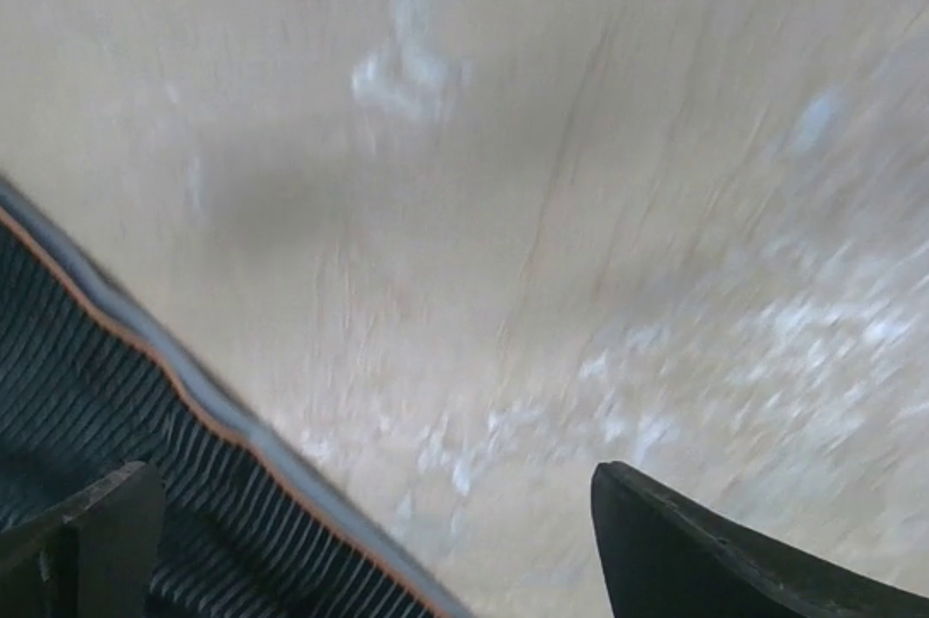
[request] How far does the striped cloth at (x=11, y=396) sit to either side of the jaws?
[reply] left: 15.9 centimeters
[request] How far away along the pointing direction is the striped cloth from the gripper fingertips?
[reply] 11.8 centimeters
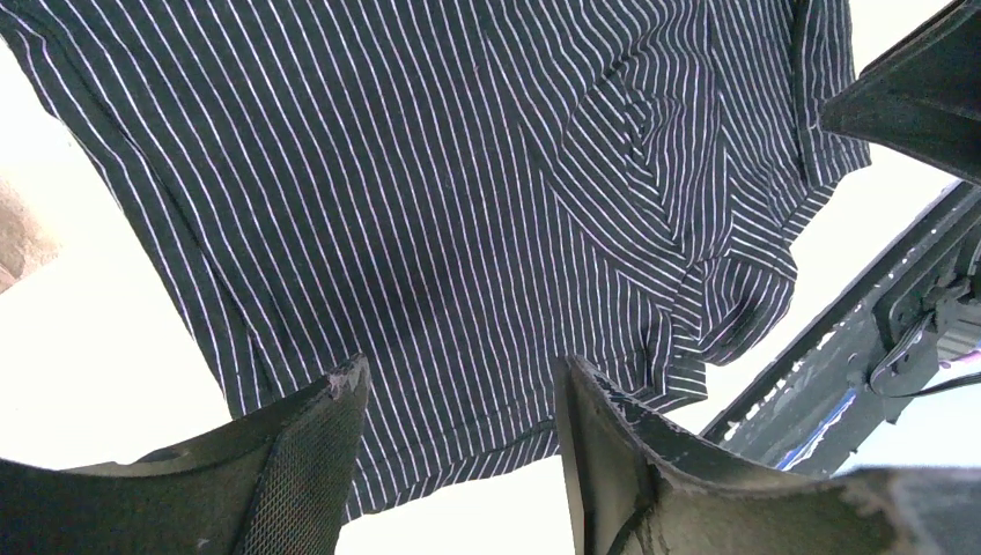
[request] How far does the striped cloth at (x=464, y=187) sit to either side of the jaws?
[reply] left: 0.4 centimeters
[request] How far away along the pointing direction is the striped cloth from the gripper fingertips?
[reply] 6.6 centimeters
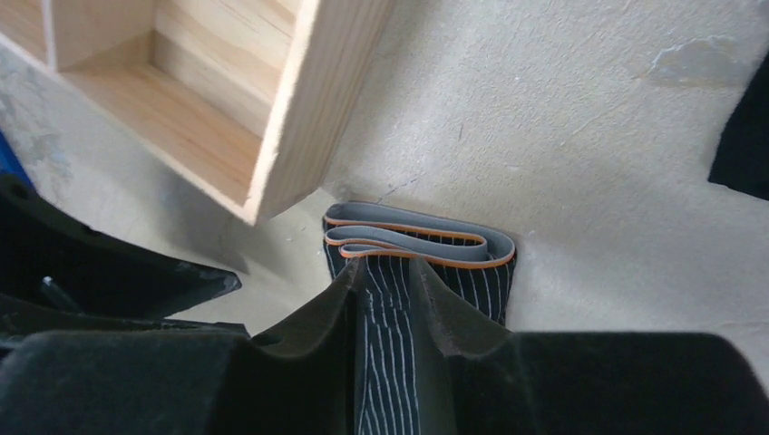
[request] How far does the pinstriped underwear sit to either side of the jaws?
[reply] left: 0.1 centimeters
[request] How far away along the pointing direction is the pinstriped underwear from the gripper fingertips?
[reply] 1.9 centimeters
